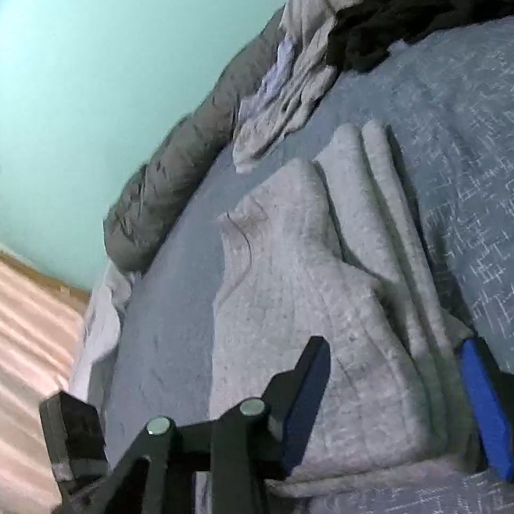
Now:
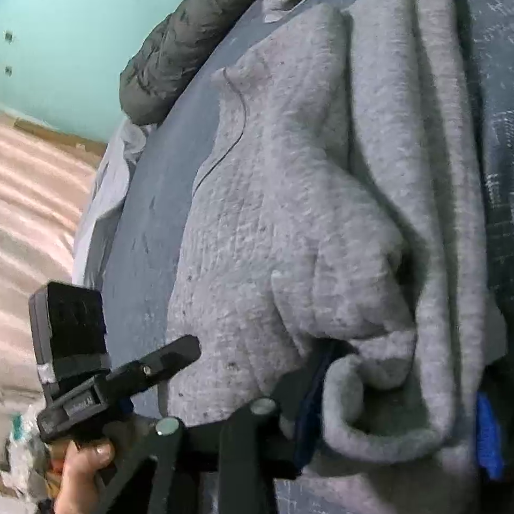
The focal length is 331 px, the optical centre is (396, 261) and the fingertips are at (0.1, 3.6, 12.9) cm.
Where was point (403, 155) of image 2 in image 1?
[379, 246]
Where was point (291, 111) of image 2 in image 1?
[305, 234]
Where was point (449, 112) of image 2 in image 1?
[398, 219]
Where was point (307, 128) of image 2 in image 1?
[318, 241]
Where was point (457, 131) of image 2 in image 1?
[405, 228]
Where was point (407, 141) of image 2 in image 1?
[379, 238]
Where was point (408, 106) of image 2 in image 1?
[375, 220]
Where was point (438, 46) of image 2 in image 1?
[384, 179]
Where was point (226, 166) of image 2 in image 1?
[245, 286]
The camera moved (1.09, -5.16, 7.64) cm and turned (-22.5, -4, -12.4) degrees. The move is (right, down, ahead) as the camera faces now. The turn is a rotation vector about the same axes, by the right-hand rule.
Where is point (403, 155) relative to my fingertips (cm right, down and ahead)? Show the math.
In image 1: (379, 246)
Lens distortion: too large to triangulate
Depth ≈ 11.5 cm
Right of the camera ≈ 0.3 cm
Down from the camera ≈ -3.9 cm
From the fingertips = (right, down, depth) - fingertips = (0.3, -3.9, 11.5) - (0.1, 3.6, 12.9) = (0.2, -7.5, -1.4) cm
Would closing now pinch that exact spot? no
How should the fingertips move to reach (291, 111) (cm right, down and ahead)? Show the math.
In image 1: (305, 234)
Lens distortion: too large to triangulate
Depth ≈ 13.6 cm
Right of the camera ≈ -4.8 cm
Down from the camera ≈ -7.0 cm
From the fingertips = (right, down, depth) - fingertips = (-4.8, -7.0, 13.6) - (0.1, 3.6, 12.9) = (-4.9, -10.6, 0.7) cm
Would closing now pinch that exact spot? no
